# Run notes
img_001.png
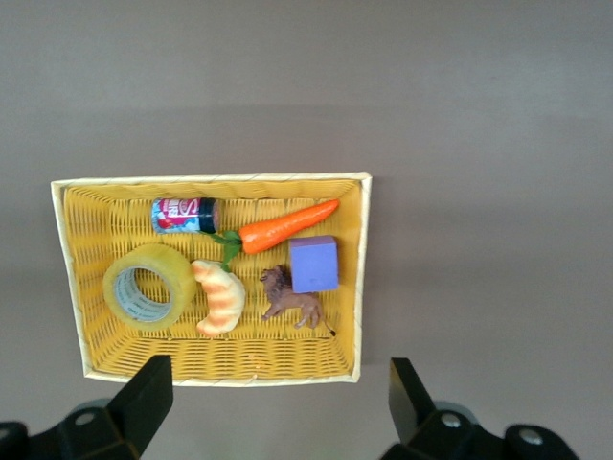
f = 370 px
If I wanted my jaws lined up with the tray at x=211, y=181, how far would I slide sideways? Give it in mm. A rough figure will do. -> Left: 106 mm
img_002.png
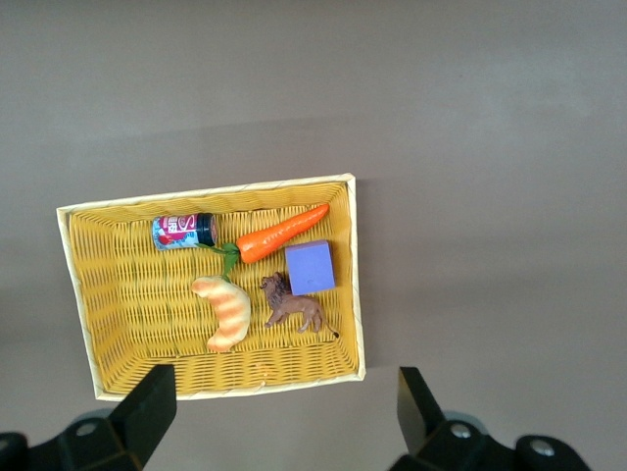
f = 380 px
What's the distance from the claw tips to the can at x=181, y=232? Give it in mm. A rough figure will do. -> 391 mm
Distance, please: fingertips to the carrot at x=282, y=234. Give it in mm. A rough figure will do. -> 378 mm
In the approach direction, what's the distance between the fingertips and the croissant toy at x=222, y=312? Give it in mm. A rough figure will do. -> 370 mm
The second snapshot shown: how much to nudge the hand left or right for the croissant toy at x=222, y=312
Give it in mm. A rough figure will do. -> Left: 119 mm
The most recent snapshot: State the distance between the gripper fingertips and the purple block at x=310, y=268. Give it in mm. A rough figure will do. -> 350 mm
